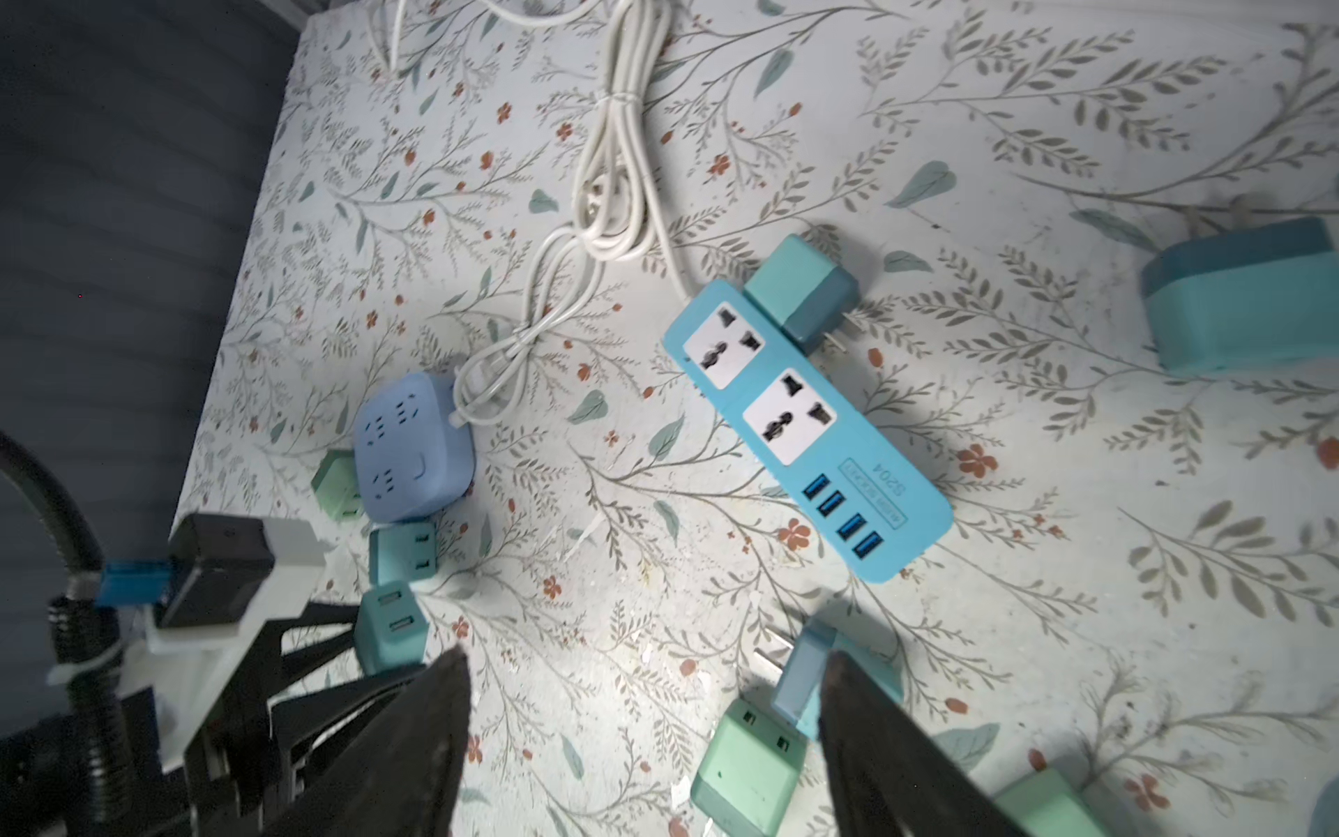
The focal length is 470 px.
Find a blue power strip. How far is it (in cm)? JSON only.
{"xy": [862, 492], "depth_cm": 21.1}
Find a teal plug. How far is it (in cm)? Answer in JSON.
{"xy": [750, 765], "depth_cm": 22.0}
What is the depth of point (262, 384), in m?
0.516
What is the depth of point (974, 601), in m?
0.212
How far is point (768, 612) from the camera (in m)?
0.251
